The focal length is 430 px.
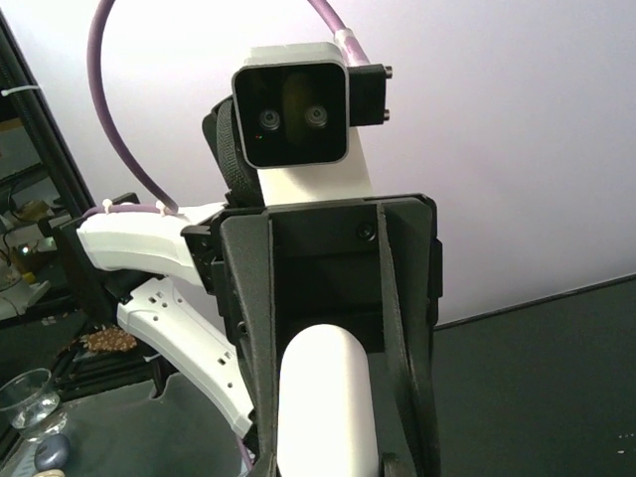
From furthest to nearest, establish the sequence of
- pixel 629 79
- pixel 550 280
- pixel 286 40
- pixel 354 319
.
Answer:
pixel 550 280 > pixel 629 79 > pixel 286 40 > pixel 354 319

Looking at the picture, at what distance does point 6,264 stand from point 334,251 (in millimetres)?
1277

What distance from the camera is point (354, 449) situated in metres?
0.097

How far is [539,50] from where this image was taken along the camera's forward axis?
627 mm

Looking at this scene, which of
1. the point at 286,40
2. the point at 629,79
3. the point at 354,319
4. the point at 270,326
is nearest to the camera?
the point at 270,326

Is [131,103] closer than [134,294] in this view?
No

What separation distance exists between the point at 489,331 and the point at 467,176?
0.824 feet

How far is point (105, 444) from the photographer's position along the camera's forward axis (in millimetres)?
661

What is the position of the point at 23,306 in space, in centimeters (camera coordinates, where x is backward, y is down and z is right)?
(-116.1, 18.4, -79.8)

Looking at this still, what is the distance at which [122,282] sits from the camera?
1.516ft

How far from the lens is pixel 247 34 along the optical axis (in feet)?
1.947

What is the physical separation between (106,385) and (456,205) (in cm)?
70.9

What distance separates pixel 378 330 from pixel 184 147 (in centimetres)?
54.9

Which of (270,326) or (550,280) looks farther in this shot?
(550,280)

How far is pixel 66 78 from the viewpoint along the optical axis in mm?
602

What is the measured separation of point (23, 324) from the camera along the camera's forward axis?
1158 mm

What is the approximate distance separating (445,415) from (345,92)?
0.514m

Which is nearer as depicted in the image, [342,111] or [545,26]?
[342,111]

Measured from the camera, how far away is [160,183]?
2.195ft

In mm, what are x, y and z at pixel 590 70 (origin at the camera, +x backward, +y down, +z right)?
(-642, -255, 413)

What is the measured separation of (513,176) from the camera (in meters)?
0.700

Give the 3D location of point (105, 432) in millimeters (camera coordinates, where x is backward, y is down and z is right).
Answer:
(-686, 312, -340)

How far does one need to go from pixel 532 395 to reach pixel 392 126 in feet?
1.385
